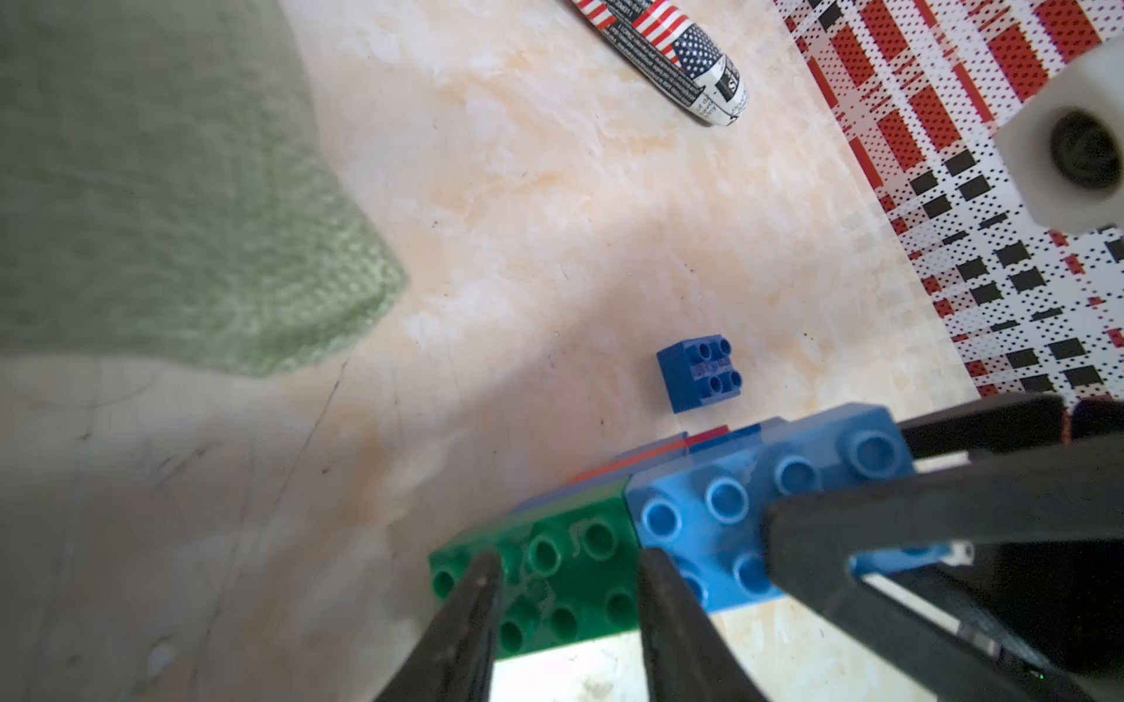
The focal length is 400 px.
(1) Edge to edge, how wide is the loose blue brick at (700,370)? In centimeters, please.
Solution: about 3.6 cm
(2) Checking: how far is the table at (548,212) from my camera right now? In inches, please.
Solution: about 7.8 in
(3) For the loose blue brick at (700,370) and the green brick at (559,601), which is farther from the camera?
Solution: the loose blue brick
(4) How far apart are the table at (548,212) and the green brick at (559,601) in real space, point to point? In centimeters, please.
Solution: about 15.8 cm
